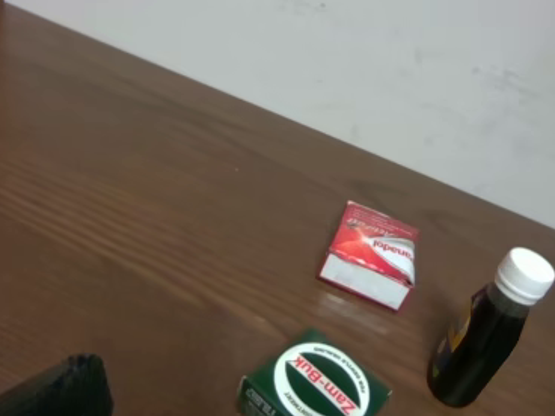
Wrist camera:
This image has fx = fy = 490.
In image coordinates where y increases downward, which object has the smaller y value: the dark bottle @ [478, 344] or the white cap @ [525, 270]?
the white cap
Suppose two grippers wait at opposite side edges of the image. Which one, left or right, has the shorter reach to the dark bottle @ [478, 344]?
right
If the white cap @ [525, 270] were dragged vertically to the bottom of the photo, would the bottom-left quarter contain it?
no
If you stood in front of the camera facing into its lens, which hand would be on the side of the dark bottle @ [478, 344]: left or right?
left
